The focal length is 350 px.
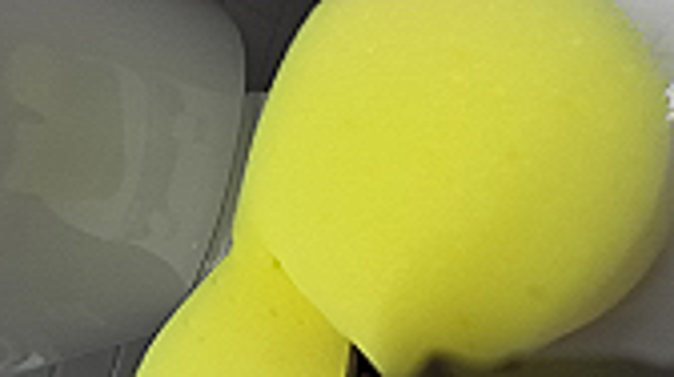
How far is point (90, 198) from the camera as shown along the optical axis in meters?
0.240

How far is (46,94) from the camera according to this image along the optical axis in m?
0.209

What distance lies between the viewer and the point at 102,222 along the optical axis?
24.9 centimetres

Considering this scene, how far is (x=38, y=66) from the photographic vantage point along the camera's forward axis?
0.205 metres

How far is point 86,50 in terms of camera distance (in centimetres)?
22.0

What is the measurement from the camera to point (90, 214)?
243mm

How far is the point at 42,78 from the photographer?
8.13 inches
